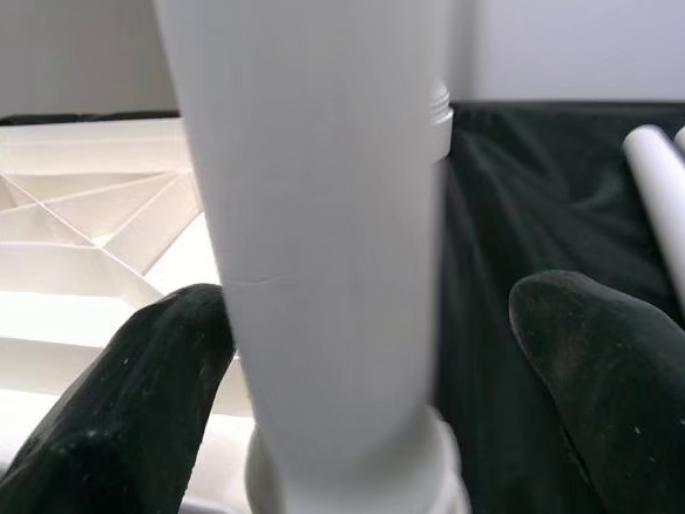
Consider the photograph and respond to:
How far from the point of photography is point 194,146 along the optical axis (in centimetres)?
6.8

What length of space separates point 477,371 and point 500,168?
24.4cm

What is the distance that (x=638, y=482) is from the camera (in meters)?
0.06

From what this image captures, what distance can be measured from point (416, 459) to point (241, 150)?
7.2 cm

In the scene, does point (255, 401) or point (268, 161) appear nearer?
point (268, 161)

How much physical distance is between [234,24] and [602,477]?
0.08m

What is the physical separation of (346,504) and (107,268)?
0.784 ft

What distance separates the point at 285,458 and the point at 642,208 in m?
0.33

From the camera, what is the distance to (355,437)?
85mm

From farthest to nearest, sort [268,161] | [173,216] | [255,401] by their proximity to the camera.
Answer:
[173,216], [255,401], [268,161]

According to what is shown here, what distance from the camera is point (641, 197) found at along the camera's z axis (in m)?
0.34

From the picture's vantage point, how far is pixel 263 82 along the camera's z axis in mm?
60

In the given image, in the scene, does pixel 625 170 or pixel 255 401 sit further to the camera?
pixel 625 170

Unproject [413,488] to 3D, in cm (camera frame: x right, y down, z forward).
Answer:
(1.5, 4.8, 9.9)

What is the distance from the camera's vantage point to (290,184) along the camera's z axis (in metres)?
0.07

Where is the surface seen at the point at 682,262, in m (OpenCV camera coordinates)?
(0.179, 0.003, 0.251)

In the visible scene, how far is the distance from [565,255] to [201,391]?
0.26 meters

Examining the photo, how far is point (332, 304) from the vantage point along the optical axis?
0.238 ft

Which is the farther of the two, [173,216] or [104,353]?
[173,216]

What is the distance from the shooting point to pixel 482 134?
0.47 meters

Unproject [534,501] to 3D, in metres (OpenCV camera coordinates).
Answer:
(0.059, 0.076, 0.148)

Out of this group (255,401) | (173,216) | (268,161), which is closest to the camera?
(268,161)

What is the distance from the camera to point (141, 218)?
0.32 meters
